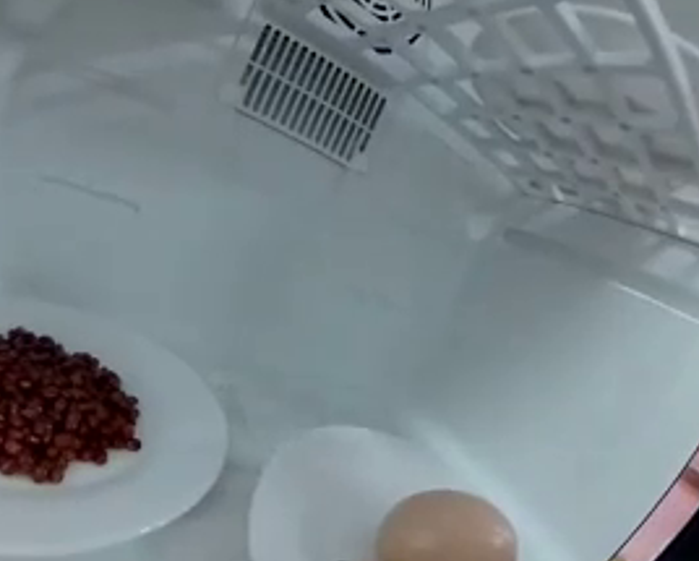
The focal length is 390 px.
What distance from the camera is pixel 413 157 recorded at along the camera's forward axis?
277 mm

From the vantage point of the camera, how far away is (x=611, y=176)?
0.202m

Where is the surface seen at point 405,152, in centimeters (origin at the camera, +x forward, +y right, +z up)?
(27.3, 3.9, 8.7)

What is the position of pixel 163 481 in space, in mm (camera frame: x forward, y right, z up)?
(108, -61, -65)

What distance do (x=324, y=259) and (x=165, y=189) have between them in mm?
109

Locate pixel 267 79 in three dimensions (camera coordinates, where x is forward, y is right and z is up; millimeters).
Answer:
(216, -43, 115)

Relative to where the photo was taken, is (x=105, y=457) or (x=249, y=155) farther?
(x=249, y=155)

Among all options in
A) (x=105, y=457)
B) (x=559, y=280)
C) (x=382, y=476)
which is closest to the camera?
(x=105, y=457)

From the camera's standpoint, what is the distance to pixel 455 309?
12.68 inches

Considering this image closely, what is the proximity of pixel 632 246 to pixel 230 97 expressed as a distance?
0.831 ft

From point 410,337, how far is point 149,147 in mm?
228

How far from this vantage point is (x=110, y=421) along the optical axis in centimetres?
11.9

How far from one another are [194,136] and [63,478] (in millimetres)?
180

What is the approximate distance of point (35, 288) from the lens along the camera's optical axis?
0.174 m

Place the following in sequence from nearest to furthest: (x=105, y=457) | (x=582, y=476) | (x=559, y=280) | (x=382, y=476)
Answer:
(x=105, y=457) → (x=382, y=476) → (x=582, y=476) → (x=559, y=280)

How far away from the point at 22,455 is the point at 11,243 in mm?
136

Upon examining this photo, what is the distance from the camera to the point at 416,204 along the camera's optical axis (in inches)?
11.32

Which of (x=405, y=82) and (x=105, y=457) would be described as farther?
(x=405, y=82)

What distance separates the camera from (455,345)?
0.314 metres

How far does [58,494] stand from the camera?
0.082 m

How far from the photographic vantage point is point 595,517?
190mm

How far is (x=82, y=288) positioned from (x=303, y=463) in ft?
0.520
